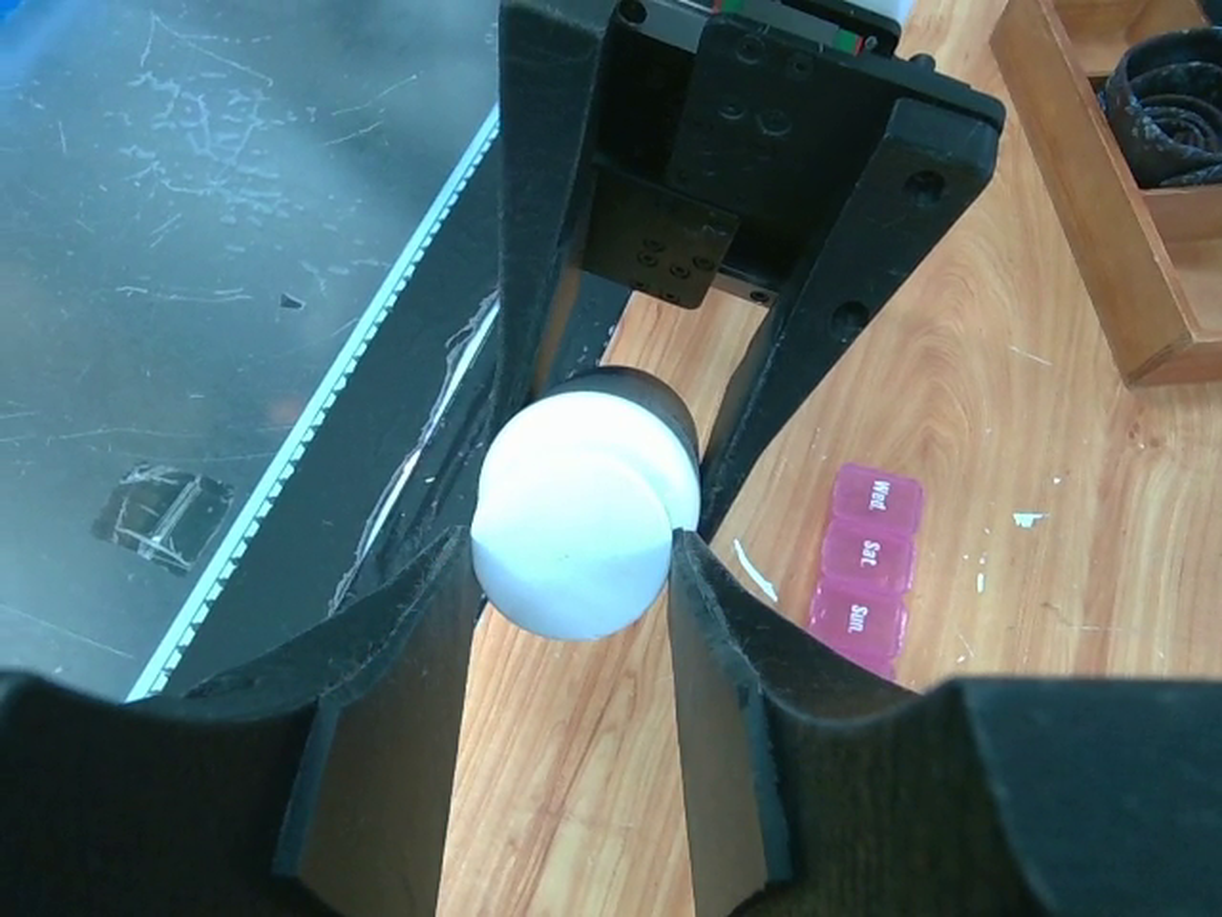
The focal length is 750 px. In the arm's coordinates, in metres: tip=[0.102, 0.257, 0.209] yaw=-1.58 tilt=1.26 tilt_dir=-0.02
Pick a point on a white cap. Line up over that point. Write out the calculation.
White cap: at (587, 482)
Going straight down, the gripper lands at: (573, 551)
Gap right in the image ≈ 0.003 m
Gap up in the image ≈ 0.009 m
Image right, in the arm's axes = (cos(yaw), sin(yaw)) = (cos(-1.58), sin(-1.58)) = (-0.009, -1.000)
Image up, in the arm's axes = (-sin(yaw), cos(yaw)) = (1.000, -0.009)
Move = gap right · image right + gap up · image up = 0.003 · (-0.009, -1.000) + 0.009 · (1.000, -0.009) = (0.009, -0.003) m
Goal = tip + move = (0.102, 0.257) + (0.009, -0.003) = (0.111, 0.254) m
Length of the move = √(0.009² + (-0.003)²) = 0.009 m
Lined up already (within 0.02 m)? 0.009 < 0.02, so yes
